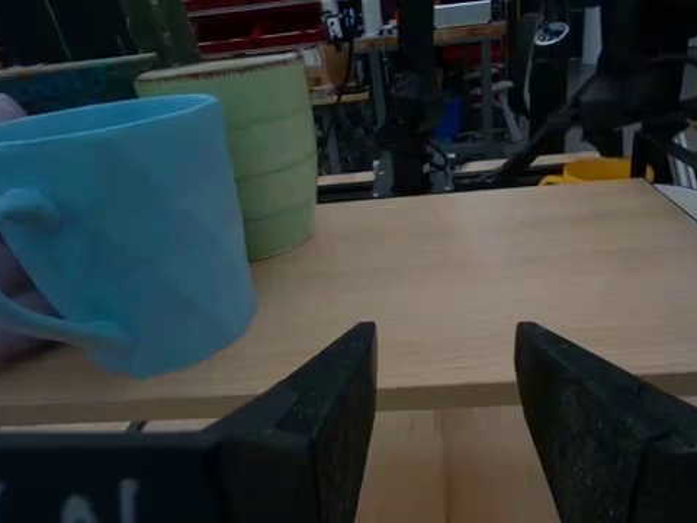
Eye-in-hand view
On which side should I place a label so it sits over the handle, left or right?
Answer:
left
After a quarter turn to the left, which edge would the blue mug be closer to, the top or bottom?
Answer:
bottom
